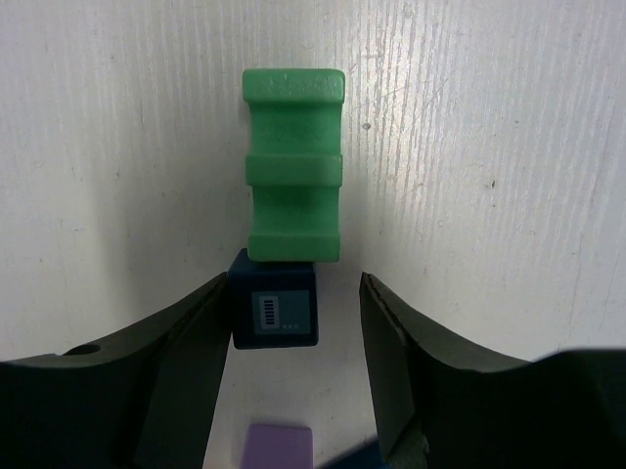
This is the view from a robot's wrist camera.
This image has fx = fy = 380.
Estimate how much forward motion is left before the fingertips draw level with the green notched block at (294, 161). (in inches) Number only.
0.5

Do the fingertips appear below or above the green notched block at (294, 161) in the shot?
below

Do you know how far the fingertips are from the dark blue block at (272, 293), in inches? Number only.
1.0

